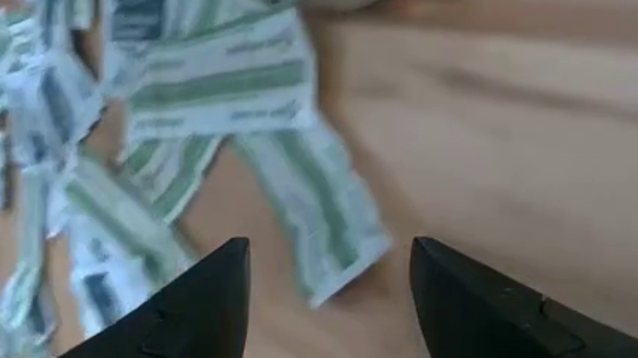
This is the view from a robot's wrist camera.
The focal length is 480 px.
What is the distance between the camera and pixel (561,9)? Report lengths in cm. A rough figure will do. Its depth is about 10 cm.
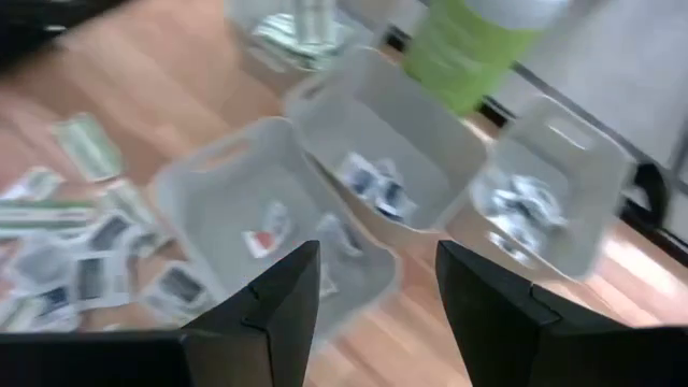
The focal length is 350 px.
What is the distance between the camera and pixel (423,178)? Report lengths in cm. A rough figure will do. Its depth is about 43 cm.
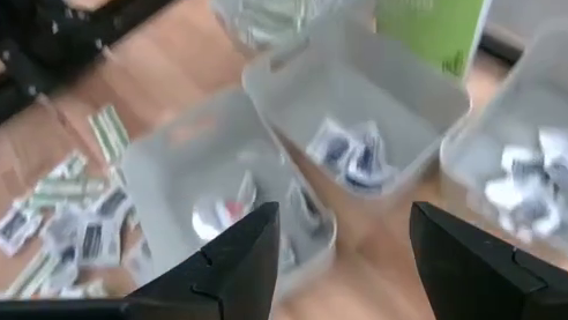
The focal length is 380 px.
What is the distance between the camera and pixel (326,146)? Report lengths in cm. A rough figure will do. Its depth is about 40 cm.
